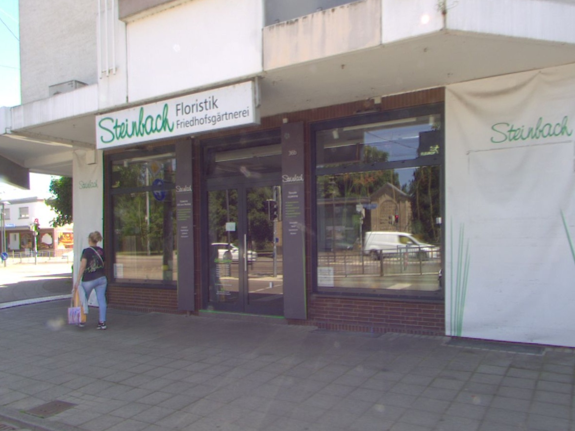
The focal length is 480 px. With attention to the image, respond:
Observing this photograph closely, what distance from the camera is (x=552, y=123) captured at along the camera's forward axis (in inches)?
230

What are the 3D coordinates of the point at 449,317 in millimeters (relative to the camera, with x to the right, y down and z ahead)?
(2178, 1315, 6332)

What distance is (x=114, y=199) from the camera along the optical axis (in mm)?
10303

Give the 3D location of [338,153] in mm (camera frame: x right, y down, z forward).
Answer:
(1048, -1205, 9888)

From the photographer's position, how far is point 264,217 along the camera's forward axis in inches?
585

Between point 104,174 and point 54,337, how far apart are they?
12.6 feet

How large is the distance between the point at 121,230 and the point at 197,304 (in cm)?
288

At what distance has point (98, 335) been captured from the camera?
7454 mm

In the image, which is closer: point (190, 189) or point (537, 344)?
point (537, 344)

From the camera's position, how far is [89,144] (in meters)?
10.1

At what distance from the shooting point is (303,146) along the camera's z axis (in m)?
7.55

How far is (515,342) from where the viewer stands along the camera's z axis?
19.4 ft

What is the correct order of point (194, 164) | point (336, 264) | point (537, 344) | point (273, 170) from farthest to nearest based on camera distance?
1. point (273, 170)
2. point (194, 164)
3. point (336, 264)
4. point (537, 344)

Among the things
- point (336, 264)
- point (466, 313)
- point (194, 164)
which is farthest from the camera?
point (194, 164)

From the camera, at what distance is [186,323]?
8.06m

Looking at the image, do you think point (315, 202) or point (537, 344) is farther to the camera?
point (315, 202)

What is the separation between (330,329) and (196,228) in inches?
123

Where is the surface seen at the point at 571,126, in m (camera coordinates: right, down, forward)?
(3.37, -1.02, 5.74)

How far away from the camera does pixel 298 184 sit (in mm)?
7539

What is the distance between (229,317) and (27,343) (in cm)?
310

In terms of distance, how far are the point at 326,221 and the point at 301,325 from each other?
1.77 m

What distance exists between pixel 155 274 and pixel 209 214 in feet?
6.46
